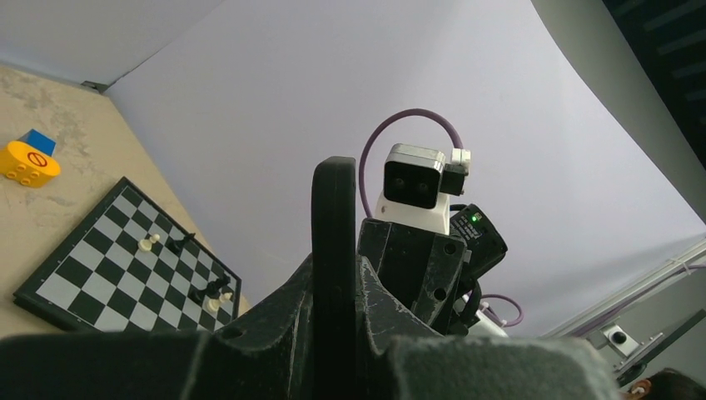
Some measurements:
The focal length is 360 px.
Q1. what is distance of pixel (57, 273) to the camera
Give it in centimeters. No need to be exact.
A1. 42

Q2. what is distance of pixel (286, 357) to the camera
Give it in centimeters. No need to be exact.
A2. 7

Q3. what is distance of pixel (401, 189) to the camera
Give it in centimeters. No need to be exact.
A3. 27

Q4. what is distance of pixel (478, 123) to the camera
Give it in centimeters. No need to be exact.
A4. 78

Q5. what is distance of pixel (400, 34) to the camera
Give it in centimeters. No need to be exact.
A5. 78

